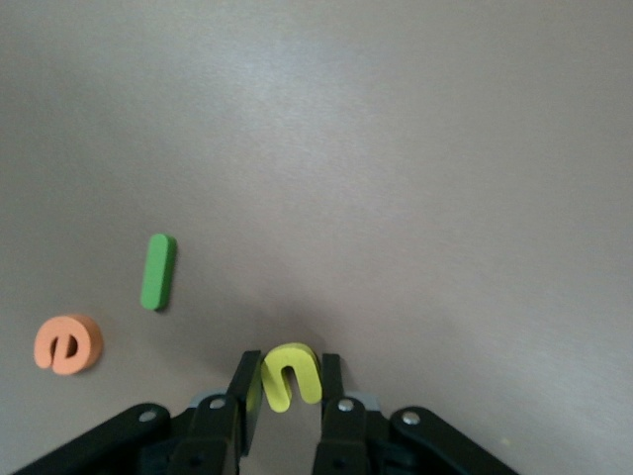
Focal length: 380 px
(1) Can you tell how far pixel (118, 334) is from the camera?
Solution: 171mm
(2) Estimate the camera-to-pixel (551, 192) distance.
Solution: 159mm
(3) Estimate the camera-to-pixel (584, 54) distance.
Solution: 159mm
